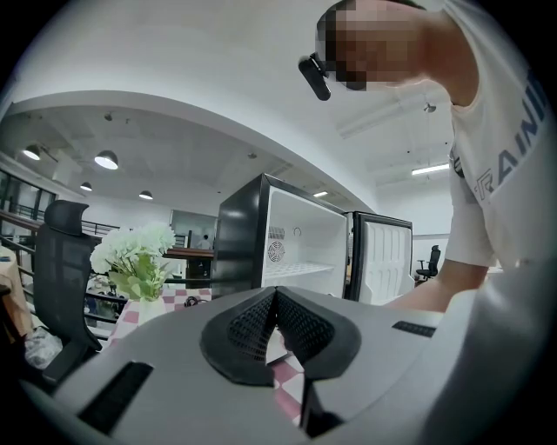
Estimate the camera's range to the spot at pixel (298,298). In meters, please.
0.083 meters

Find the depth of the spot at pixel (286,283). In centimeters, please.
55.6 centimeters

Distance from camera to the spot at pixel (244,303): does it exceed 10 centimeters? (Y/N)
N

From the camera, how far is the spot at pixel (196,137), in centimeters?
219.7 centimeters

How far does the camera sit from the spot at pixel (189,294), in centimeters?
56.6 centimeters

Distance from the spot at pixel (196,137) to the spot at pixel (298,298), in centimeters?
324.1 centimeters

